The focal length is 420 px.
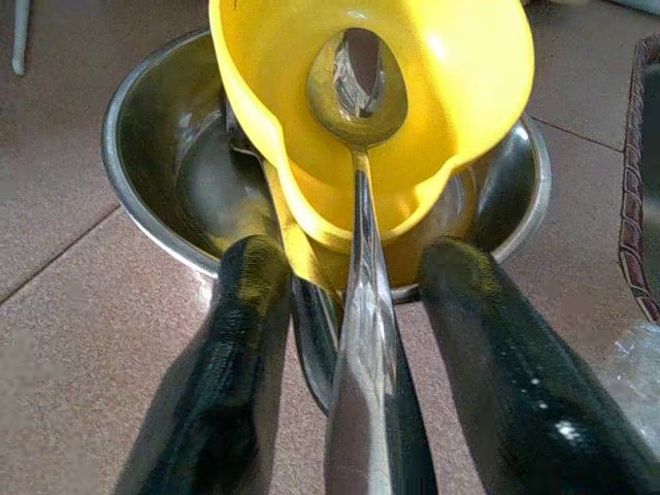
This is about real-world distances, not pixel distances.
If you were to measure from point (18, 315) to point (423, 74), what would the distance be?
0.551 feet

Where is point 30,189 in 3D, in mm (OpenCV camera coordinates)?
(-122, -23, 167)

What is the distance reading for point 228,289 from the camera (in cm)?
7.7

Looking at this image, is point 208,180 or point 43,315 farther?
point 208,180

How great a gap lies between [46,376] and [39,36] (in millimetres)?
197

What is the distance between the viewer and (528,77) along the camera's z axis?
13.5 centimetres

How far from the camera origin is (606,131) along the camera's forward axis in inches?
9.42

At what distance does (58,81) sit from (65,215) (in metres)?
0.090

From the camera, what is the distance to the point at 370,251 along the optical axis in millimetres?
100

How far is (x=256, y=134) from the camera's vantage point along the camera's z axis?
0.392 ft

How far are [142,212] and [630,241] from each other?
20.7 cm

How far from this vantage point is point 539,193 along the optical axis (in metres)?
0.152

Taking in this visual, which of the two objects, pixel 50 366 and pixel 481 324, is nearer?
pixel 481 324

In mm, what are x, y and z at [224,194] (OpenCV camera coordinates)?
(-43, -21, 166)

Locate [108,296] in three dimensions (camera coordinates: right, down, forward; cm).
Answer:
(-7.7, 1.7, 14.4)

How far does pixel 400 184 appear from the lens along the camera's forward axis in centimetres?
14.2

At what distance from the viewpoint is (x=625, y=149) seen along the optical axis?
232mm

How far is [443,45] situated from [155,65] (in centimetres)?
11.0

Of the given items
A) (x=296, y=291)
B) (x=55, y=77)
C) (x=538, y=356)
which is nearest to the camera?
(x=538, y=356)

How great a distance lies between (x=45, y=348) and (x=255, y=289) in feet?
0.321

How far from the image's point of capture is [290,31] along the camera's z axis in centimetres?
15.4

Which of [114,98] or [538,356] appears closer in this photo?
[538,356]

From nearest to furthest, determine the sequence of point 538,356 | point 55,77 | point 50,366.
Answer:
1. point 538,356
2. point 50,366
3. point 55,77
